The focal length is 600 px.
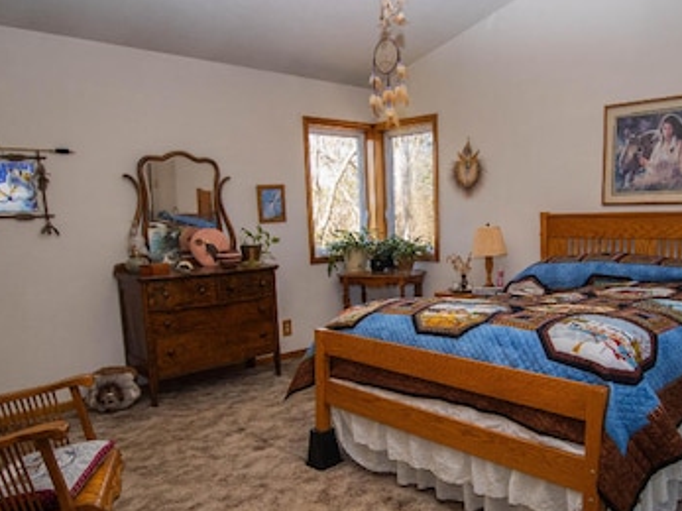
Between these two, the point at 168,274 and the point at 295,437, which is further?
the point at 168,274

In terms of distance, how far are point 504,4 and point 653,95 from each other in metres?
1.43

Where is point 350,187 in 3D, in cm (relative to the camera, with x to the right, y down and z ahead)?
(13, -63, 591)

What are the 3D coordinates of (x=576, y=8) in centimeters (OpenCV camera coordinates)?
(170, -175, 431)

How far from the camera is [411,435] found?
2.68 metres

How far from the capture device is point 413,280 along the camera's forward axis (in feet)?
17.4

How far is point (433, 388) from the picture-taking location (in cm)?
256

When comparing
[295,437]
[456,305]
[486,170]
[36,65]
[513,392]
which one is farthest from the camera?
[486,170]

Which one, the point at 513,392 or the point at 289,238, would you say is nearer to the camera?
the point at 513,392

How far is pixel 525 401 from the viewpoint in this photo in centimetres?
217

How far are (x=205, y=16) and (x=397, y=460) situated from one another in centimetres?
314

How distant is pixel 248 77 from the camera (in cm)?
519

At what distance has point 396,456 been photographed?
9.05ft

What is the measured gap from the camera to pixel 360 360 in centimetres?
289

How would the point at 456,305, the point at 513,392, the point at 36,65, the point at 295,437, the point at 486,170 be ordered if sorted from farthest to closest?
the point at 486,170, the point at 36,65, the point at 295,437, the point at 456,305, the point at 513,392

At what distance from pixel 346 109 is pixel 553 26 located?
203cm

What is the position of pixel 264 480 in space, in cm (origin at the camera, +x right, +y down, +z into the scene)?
(-37, 114, 301)

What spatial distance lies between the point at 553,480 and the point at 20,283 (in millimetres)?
3588

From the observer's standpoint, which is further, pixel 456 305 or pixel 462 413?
pixel 456 305

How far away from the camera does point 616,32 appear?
4.10m

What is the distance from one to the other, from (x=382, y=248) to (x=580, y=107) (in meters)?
2.03

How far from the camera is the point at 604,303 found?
9.65 ft

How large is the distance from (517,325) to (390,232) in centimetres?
356
